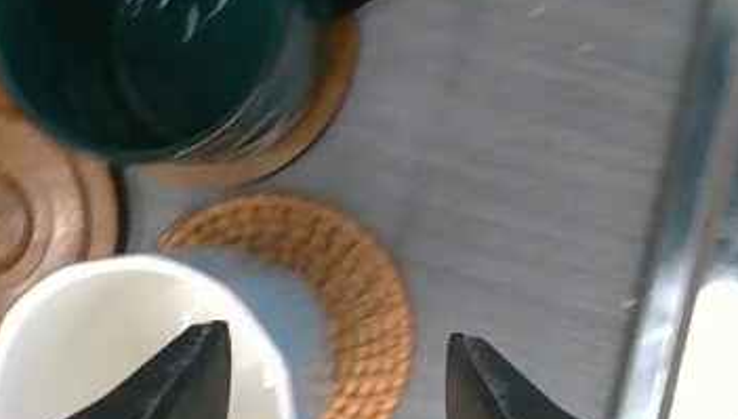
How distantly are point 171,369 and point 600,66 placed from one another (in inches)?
9.53

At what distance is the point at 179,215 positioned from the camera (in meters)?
0.34

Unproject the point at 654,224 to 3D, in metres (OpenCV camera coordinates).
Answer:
(0.100, 0.006, 0.323)

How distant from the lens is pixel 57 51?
0.930 ft

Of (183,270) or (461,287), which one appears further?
(461,287)

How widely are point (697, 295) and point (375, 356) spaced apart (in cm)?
11.5

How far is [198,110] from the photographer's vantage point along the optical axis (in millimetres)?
333

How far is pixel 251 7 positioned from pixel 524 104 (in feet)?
0.34

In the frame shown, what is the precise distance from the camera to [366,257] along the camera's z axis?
33.0 centimetres

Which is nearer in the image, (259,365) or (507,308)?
(259,365)

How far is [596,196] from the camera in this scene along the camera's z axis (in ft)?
1.07

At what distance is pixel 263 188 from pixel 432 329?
8.1 cm

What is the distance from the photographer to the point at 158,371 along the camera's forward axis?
0.391 feet

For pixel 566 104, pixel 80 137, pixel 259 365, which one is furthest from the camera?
pixel 566 104

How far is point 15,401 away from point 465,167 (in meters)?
0.17

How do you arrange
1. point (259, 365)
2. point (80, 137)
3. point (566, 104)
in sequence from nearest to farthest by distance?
point (259, 365)
point (80, 137)
point (566, 104)

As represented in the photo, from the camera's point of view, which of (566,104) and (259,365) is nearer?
(259,365)

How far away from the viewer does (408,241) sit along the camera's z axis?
333 millimetres

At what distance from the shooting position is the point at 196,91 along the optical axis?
33.3 cm

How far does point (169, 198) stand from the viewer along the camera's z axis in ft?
1.13

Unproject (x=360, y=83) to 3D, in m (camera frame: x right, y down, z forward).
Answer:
(-0.003, -0.046, 0.335)

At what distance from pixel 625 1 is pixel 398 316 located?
0.450ft

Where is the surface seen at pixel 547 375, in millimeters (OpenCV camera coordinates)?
(64, 60, 328)
